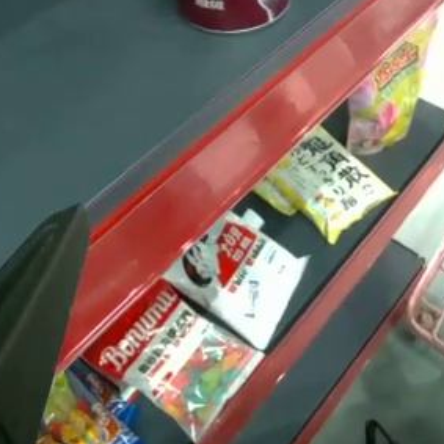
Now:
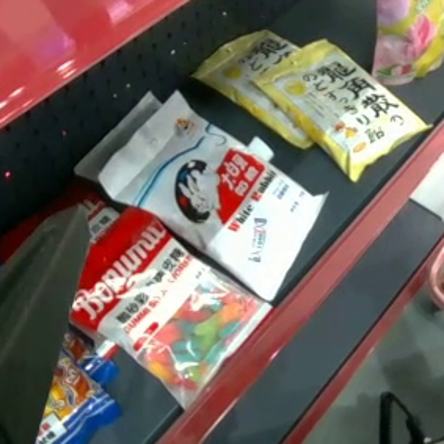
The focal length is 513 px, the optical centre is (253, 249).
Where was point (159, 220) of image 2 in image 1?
[170, 285]
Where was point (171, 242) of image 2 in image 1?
[181, 304]
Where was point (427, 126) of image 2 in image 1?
[394, 193]
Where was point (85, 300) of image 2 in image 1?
[112, 354]
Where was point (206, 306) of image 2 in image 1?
[210, 357]
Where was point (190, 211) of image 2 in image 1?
[195, 276]
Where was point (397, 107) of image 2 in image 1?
[368, 177]
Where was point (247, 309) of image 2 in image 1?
[243, 358]
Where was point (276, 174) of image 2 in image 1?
[266, 242]
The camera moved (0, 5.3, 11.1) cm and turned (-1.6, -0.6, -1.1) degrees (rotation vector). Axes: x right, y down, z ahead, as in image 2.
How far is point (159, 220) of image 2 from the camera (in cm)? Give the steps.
Same point in image 1: (170, 285)
Lens distortion: small
Corrected for the turn = (170, 285) rotated by (1.6, 0.6, 1.1) degrees = (175, 269)
Shift in y = 269 - 220 = 49 px
Pixels from centre = 269 - 249 = 20 px
Depth = (focal length × move down - pixels from centre × move ahead) / shift = (513 × 5.3 - 20 × 11.1) / 49 = (2718.9 - 222) / 49 = 2496.9 / 49 = 51.0 cm
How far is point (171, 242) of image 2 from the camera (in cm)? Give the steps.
Same point in image 1: (181, 304)
Lens distortion: small
Corrected for the turn = (181, 304) rotated by (1.6, 0.6, 1.1) degrees = (186, 288)
Shift in y = 288 - 242 = 46 px
Pixels from centre = 288 - 249 = 39 px
Depth = (focal length × move down - pixels from centre × move ahead) / shift = (513 × 5.3 - 39 × 11.1) / 46 = (2718.9 - 432.9) / 46 = 2286 / 46 = 49.7 cm
